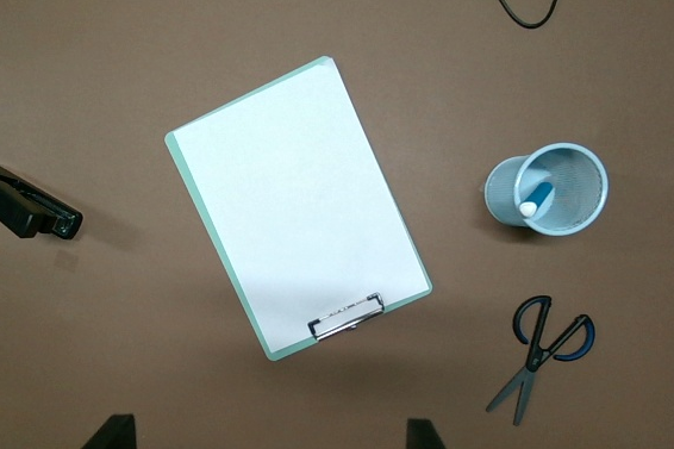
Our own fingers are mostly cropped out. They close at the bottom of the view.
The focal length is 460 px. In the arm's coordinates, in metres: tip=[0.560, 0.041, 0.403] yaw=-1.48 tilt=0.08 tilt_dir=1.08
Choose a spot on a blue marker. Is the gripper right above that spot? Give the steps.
Blue marker: at (529, 206)
Going straight down, the gripper lands at: (315, 286)
Error right in the picture ≈ 0.206 m
Error up in the picture ≈ 0.089 m
Picture right, in the arm's axes = (cos(yaw), sin(yaw)) = (cos(-1.48), sin(-1.48)) = (0.091, -0.996)
Picture up, in the arm's axes = (-sin(yaw), cos(yaw)) = (0.996, 0.091)
Move = error right × picture right + error up × picture up = 0.206 × (0.091, -0.996) + 0.089 × (0.996, 0.091) = (0.107, -0.197) m
New position = tip + move = (0.560, 0.041) + (0.107, -0.197) = (0.667, -0.156) m
Length of the move = √(0.107² + (-0.197)²) = 0.224 m
Lined up (within 0.02 m)? 0.224 ≥ 0.02, so no
